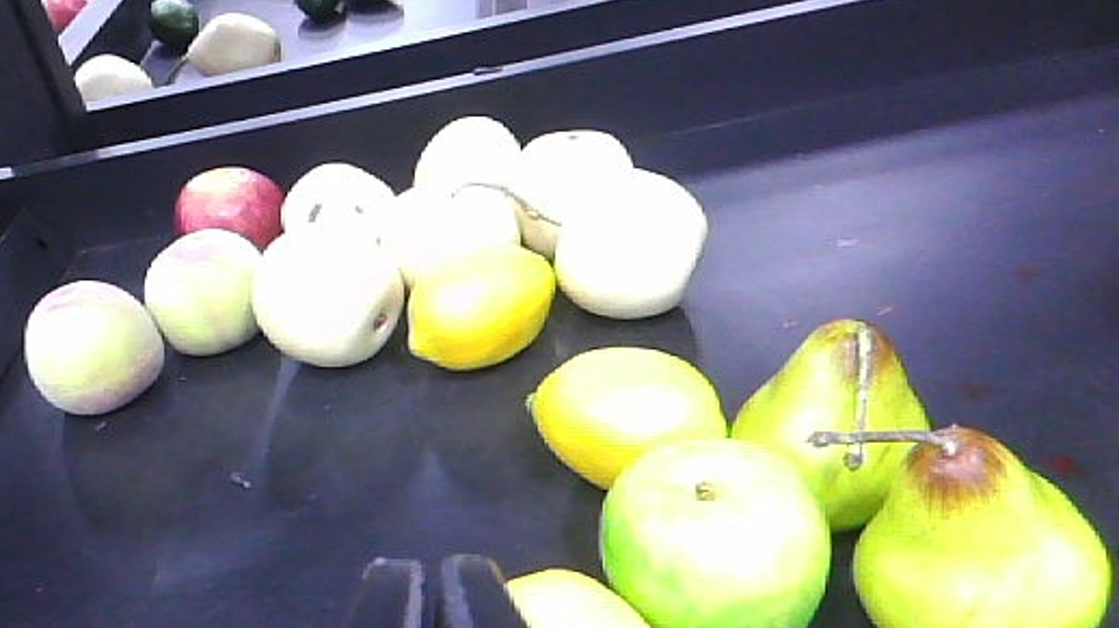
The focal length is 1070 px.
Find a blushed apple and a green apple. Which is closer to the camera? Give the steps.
Blushed apple: at (93, 342), depth ≈ 60.5 cm
Green apple: at (713, 525), depth ≈ 36.5 cm
Depths: 36.5 < 60.5
Answer: green apple
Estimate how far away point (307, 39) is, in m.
1.198
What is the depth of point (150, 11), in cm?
133.4
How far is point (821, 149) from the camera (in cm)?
72.3
